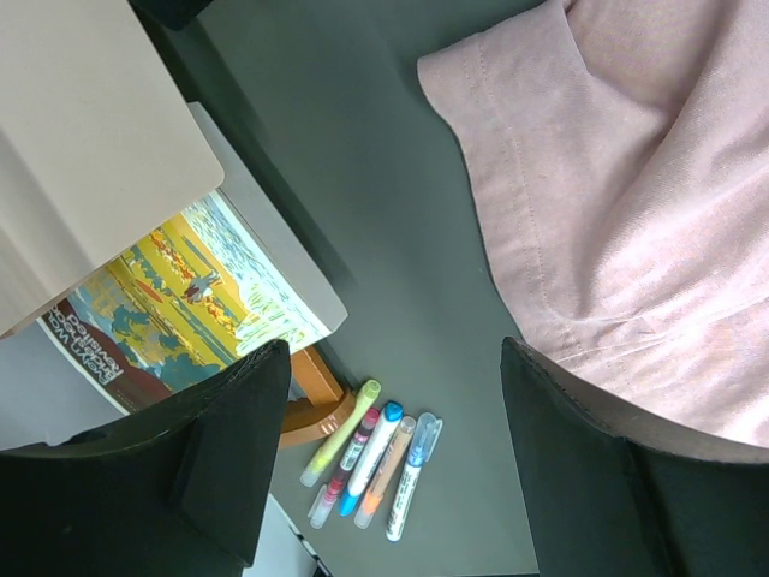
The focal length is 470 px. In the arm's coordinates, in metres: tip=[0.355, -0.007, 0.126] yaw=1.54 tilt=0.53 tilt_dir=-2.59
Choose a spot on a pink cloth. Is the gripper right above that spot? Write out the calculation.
Pink cloth: at (609, 120)
Going straight down, the gripper lands at: (460, 241)
Offset right in the picture ≈ 0.060 m
Offset up in the picture ≈ 0.064 m
Picture right, in the arm's axes = (cos(yaw), sin(yaw)) = (cos(1.54), sin(1.54)) = (0.031, 1.000)
Picture up, in the arm's axes = (-sin(yaw), cos(yaw)) = (-1.000, 0.031)
Move = offset right × picture right + offset up × picture up = 0.060 × (0.031, 1.000) + 0.064 × (-1.000, 0.031) = (-0.062, 0.062) m
Goal = tip + move = (0.355, -0.007) + (-0.062, 0.062) = (0.293, 0.055) m
Distance to move = √((-0.062)² + 0.062²) = 0.088 m
Lined up (within 0.02 m)? 0.088 ≥ 0.02, so no
